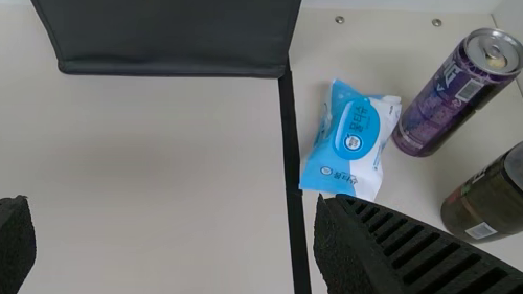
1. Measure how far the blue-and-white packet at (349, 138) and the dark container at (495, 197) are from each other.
about 14.5 cm
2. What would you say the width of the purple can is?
about 5.5 cm
